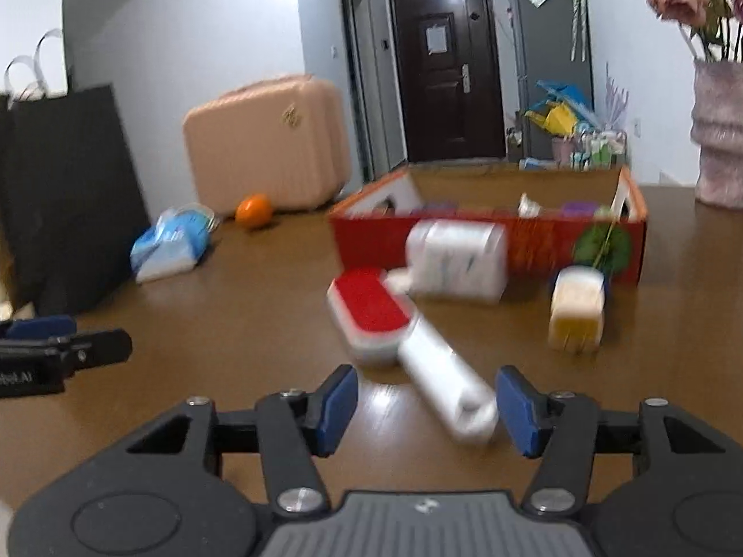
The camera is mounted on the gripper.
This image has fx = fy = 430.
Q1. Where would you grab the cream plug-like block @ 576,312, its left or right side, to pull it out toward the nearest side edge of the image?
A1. right

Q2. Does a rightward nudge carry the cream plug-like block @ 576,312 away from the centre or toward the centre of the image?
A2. away from the centre

